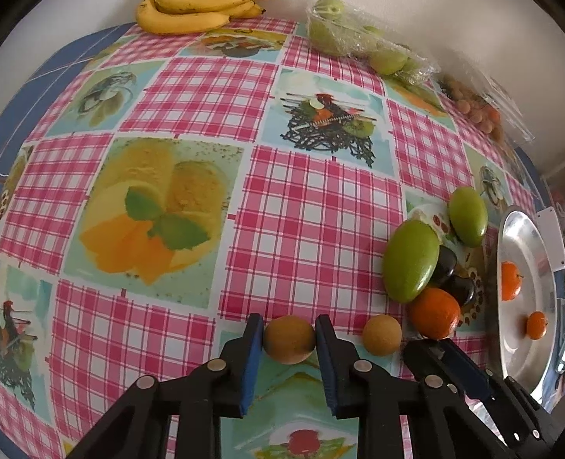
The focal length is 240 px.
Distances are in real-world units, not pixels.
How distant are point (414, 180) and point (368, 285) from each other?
0.112 meters

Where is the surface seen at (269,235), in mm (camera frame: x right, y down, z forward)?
(-8, 3, 148)

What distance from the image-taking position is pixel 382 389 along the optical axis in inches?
2.21

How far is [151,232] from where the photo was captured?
0.135m

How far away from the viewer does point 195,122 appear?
0.561 feet

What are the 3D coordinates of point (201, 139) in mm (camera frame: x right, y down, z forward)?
(-61, -70, 165)

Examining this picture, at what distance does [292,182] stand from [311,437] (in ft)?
0.558

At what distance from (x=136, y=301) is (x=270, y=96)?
195 mm

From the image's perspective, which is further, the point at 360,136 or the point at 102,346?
the point at 360,136

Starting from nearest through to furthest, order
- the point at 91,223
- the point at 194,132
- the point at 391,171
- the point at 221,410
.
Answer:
the point at 221,410
the point at 91,223
the point at 194,132
the point at 391,171

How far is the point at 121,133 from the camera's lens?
15.7 cm

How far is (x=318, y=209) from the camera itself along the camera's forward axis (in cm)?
16.0

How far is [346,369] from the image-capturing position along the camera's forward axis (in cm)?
7.0

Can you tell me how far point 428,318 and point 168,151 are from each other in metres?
0.213

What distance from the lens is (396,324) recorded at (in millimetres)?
122

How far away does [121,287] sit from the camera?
0.119m

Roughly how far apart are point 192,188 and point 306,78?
16.9cm

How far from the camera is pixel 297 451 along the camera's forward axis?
0.098 m

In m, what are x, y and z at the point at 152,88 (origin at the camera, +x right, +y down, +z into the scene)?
(-0.127, -0.144, 0.181)

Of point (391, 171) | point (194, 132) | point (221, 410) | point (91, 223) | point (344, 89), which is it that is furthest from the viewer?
point (344, 89)

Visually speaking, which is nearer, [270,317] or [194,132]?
[270,317]

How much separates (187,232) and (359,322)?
4.80 inches

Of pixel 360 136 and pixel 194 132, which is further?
pixel 360 136
